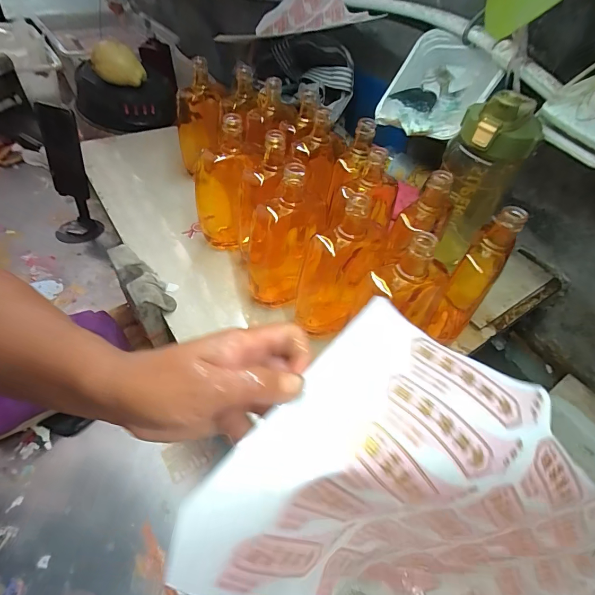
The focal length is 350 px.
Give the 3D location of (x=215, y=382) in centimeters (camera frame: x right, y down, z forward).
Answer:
(-4.6, 4.7, 19.5)

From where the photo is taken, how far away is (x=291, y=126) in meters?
0.541

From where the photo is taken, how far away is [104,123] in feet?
2.613

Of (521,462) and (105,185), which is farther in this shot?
(105,185)

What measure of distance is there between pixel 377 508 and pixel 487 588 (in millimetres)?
255

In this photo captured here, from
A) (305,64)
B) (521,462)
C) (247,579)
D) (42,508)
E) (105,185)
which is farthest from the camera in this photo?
(305,64)

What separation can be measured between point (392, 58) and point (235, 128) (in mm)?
401

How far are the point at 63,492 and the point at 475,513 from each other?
47.3 cm

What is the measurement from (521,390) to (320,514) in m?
0.172

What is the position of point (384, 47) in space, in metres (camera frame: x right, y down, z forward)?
(0.158, -0.454, 0.635)

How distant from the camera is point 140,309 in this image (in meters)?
0.458

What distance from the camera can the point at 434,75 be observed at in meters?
0.597

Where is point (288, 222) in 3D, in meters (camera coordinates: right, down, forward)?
(-0.011, -0.094, 0.439)

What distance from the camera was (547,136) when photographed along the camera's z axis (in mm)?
414

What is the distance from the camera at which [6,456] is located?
45.6 cm

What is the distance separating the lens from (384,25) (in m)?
0.637

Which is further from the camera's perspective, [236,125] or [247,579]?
[236,125]

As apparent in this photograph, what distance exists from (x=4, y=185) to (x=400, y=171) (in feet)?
3.017

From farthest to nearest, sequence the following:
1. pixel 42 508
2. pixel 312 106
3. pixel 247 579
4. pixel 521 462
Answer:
pixel 312 106
pixel 42 508
pixel 521 462
pixel 247 579

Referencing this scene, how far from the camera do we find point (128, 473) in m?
0.470

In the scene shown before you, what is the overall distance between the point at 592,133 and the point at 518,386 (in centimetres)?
31.2

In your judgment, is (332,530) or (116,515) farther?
(116,515)

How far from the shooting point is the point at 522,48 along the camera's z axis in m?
0.447
